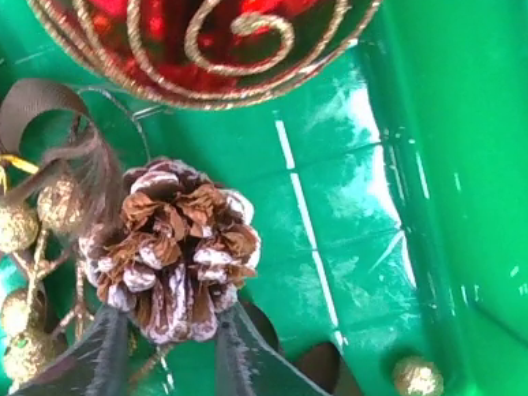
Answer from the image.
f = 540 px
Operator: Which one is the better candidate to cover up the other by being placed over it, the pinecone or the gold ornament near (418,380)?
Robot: The pinecone.
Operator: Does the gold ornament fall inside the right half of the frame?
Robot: Yes.
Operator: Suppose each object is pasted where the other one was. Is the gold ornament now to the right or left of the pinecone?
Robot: Left.
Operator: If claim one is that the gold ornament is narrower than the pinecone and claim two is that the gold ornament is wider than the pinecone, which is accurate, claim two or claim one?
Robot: Claim one.
